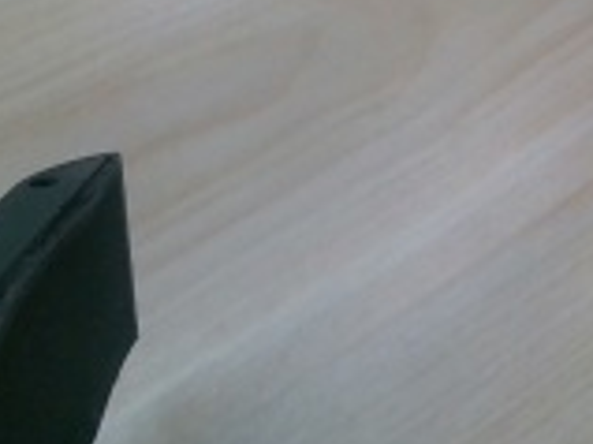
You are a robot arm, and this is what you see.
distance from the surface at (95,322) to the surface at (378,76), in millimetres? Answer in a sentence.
As the crow flies, the surface at (95,322) to the surface at (378,76) is 101 millimetres.
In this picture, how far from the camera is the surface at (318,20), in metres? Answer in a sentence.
The camera sees the surface at (318,20) at a depth of 0.177 metres.
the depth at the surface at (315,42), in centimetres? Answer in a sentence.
The surface at (315,42) appears at a camera distance of 17.4 centimetres.
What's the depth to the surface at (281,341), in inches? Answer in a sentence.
The surface at (281,341) appears at a camera distance of 5.7 inches.
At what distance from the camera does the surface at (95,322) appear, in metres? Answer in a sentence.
Relative to the camera, the surface at (95,322) sits at a depth of 0.087 metres.
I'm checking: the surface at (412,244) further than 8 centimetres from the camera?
Yep
